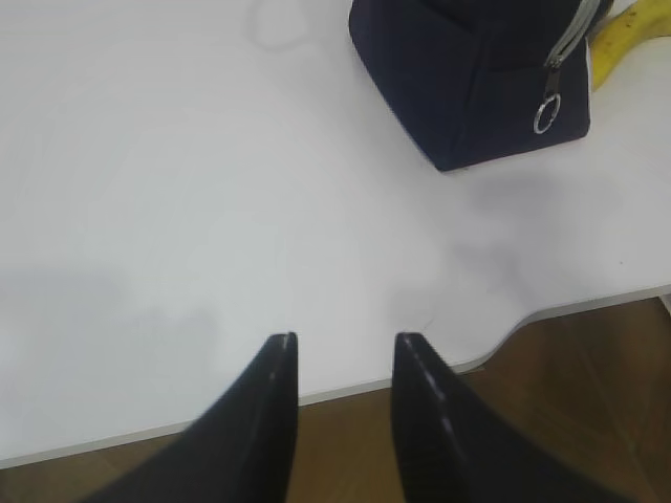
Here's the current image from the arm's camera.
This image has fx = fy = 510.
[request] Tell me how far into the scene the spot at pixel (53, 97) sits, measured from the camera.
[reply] around 54.0cm
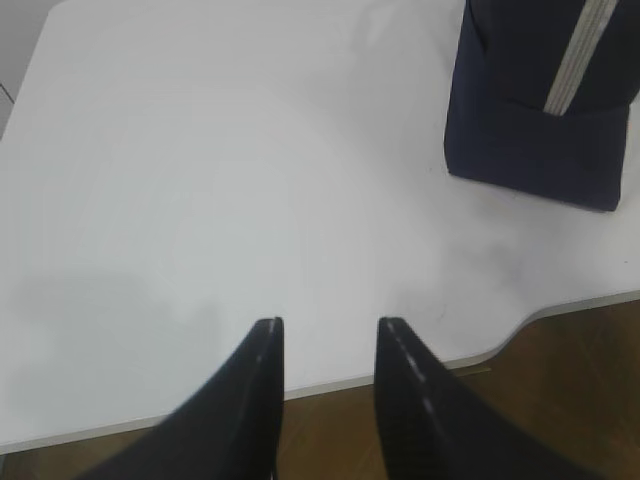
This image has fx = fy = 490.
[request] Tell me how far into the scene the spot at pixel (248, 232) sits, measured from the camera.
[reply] around 44.1cm
